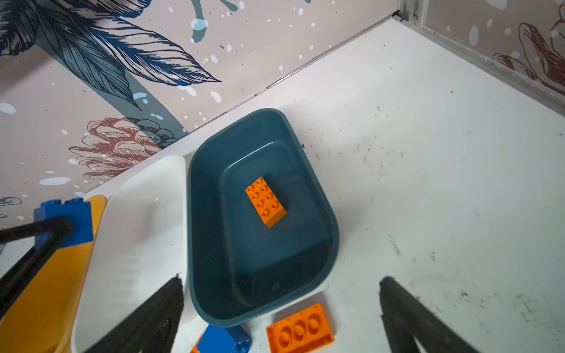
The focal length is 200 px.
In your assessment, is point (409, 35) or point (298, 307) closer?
point (298, 307)

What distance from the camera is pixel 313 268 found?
0.746 ft

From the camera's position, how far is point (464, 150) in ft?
0.763

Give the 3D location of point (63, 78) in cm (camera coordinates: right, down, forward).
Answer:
(-41.6, -17.0, 37.6)

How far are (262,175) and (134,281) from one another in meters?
0.253

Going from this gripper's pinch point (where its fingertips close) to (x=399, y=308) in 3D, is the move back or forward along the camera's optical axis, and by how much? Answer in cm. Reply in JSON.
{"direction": "back", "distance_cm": 1.7}

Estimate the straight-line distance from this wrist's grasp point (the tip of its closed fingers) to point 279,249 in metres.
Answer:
0.164

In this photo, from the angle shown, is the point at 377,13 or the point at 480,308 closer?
the point at 480,308

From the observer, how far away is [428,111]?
27.3cm

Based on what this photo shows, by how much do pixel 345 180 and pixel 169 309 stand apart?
9.16 inches

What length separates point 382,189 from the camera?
24.5cm

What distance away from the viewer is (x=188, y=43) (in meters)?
0.388

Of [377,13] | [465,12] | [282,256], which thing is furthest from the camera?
[377,13]

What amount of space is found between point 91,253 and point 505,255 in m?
0.492

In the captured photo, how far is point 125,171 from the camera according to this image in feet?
1.787

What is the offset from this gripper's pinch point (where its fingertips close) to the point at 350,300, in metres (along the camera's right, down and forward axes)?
(0.072, 0.072, 0.109)

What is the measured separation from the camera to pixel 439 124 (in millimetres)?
258

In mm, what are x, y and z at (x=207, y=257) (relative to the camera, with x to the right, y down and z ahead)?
(-90, 95, 239)

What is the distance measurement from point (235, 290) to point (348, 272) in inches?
5.41

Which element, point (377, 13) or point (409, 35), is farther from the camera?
point (377, 13)

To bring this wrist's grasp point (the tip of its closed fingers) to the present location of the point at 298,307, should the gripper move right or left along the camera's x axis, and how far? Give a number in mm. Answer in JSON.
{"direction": "right", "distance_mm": 20}

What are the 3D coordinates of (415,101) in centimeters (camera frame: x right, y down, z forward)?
(19.5, -9.9, 28.8)

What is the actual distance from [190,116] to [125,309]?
1.230 ft

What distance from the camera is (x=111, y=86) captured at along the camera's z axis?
1.332 ft

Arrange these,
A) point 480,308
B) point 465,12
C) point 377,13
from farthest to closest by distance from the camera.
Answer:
1. point 377,13
2. point 465,12
3. point 480,308

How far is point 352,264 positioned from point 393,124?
19.0 centimetres

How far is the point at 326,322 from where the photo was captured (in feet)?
0.624
